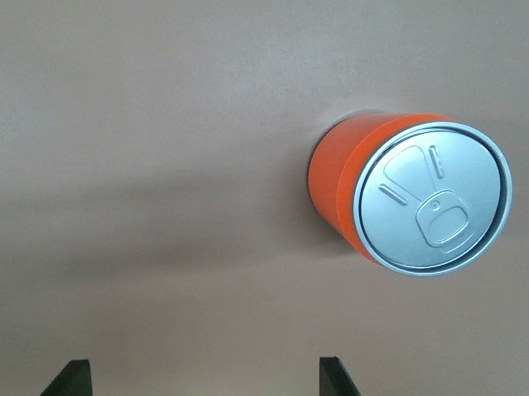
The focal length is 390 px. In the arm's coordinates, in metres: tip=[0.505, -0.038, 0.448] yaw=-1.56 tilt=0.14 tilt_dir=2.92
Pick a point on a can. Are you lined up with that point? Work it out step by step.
Can: pixel (414, 188)
Where the gripper would land: (230, 188)
Error right in the image ≈ 0.194 m
Error up in the image ≈ 0.031 m
Image right, in the arm's axes = (cos(yaw), sin(yaw)) = (cos(-1.56), sin(-1.56)) = (0.011, -1.000)
Image up, in the arm's axes = (-sin(yaw), cos(yaw)) = (1.000, 0.011)
Move = error right × image right + error up × image up = 0.194 × (0.011, -1.000) + 0.031 × (1.000, 0.011) = (0.033, -0.194) m
Goal = tip + move = (0.505, -0.038) + (0.033, -0.194) = (0.538, -0.232) m
Length of the move = √(0.033² + (-0.194)²) = 0.197 m
Lined up (within 0.02 m)? 0.197 ≥ 0.02, so no
